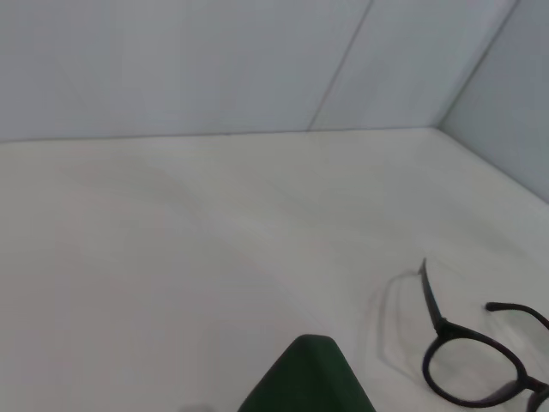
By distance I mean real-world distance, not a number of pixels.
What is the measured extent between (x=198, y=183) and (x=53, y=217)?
133mm

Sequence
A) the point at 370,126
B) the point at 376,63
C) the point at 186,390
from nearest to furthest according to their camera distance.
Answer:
the point at 186,390 < the point at 376,63 < the point at 370,126

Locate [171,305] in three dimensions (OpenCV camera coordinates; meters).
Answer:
(-0.059, 0.059, 0.316)

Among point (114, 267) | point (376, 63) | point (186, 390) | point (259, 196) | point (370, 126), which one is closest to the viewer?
point (186, 390)

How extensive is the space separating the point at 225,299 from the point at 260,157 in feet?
0.721

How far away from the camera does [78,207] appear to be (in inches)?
13.95

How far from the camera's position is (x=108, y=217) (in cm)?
35.8

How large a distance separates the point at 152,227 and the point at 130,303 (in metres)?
0.076

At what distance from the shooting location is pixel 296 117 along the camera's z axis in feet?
1.953

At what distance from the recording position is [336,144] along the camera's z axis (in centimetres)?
64.3

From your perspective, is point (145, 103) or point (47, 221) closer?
point (47, 221)

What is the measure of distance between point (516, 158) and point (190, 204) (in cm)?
62.1

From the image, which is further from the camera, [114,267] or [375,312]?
[375,312]

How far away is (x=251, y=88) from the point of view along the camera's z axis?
0.511m

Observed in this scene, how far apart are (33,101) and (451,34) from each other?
1.852 feet

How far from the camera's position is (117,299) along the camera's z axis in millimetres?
303

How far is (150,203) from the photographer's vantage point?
0.390 meters

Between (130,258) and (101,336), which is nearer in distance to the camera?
(101,336)

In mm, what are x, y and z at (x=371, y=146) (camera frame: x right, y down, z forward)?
(135, -82, 689)

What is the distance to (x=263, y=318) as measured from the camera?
1.119 feet

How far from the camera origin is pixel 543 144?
0.802 m

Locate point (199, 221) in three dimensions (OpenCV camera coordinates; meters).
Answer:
(-0.053, 0.010, 0.397)

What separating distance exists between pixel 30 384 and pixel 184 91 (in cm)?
28.3
